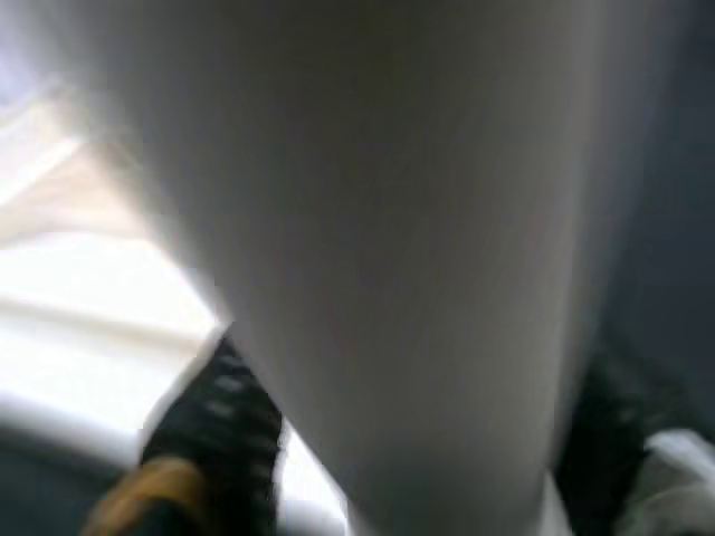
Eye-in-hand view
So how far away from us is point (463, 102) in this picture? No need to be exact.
0.04 metres
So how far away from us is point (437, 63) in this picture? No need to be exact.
0.04 metres
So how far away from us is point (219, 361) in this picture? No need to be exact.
0.07 metres
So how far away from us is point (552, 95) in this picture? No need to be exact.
0.04 metres
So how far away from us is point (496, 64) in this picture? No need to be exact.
0.04 metres
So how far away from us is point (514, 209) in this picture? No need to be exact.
0.05 metres
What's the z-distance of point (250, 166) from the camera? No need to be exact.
0.05 metres
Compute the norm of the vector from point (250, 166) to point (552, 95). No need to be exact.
0.03 metres
